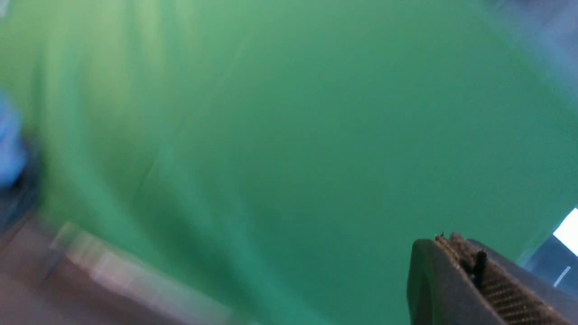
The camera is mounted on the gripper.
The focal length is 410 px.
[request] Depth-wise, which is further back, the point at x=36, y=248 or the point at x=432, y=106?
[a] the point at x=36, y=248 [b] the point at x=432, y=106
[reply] [b] the point at x=432, y=106
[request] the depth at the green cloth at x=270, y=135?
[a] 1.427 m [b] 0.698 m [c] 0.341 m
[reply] [b] 0.698 m
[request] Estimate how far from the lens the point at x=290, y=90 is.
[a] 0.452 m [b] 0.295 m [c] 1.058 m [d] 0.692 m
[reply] [d] 0.692 m
